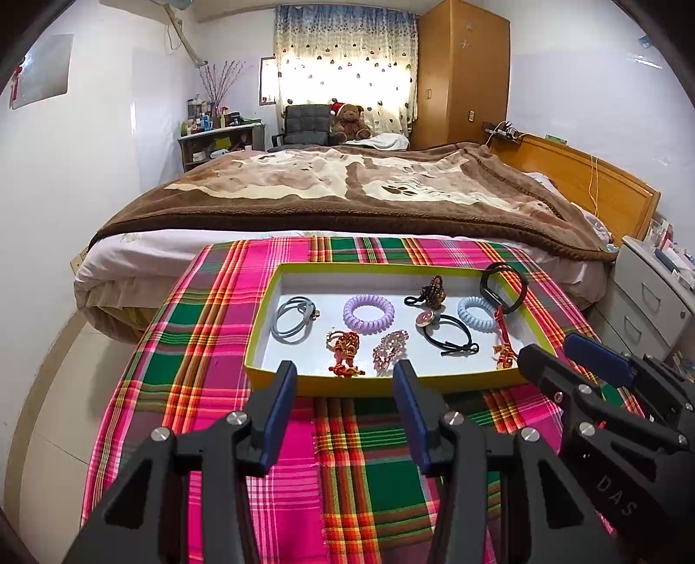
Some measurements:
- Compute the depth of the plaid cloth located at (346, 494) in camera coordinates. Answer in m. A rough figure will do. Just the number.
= 0.14
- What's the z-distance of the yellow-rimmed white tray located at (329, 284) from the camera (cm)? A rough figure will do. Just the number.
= 31
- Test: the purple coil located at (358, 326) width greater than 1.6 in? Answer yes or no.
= Yes.
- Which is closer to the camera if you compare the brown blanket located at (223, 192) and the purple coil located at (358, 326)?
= purple coil
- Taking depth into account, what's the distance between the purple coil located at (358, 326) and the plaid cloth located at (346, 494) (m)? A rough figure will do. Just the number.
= 0.15
